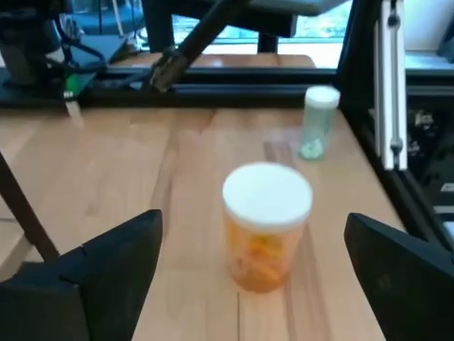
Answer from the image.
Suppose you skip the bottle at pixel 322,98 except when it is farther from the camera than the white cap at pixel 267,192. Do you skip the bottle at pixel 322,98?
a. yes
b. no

b. no

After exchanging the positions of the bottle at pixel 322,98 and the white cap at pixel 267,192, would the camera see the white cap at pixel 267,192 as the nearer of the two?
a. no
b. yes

a. no

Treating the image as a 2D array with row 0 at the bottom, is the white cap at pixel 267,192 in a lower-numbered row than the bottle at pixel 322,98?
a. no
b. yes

b. yes

